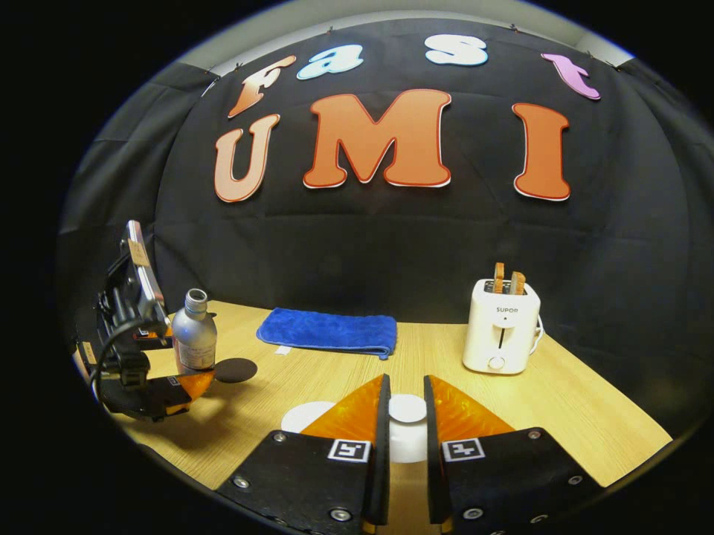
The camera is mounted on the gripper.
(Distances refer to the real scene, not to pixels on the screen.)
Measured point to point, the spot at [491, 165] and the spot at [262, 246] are 69.9 centimeters apart.
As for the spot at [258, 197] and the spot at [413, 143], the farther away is the spot at [258, 197].
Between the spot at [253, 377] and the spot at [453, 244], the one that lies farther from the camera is the spot at [453, 244].
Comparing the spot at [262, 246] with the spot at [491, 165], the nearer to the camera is the spot at [491, 165].
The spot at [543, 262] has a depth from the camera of 47.4 centimeters.
